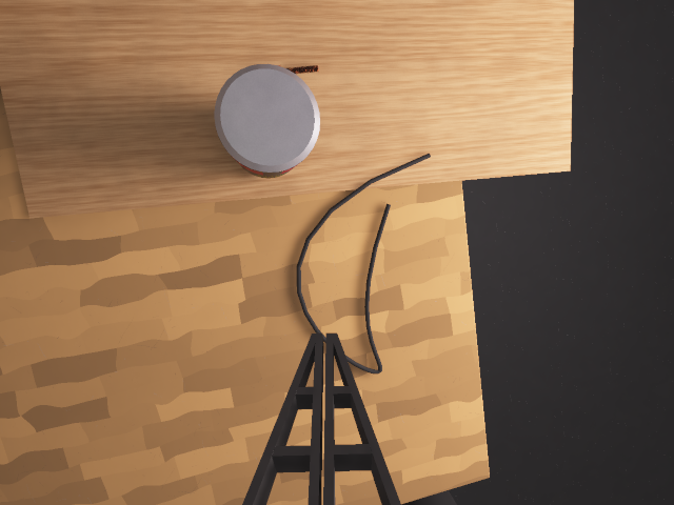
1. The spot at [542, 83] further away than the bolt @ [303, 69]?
Yep.
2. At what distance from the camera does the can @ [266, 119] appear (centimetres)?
24 cm.
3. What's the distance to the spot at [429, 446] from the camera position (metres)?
0.44 m.
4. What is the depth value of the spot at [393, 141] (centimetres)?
38 cm.
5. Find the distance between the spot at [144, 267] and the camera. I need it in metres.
0.36 m.
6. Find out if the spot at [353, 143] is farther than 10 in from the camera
Yep.
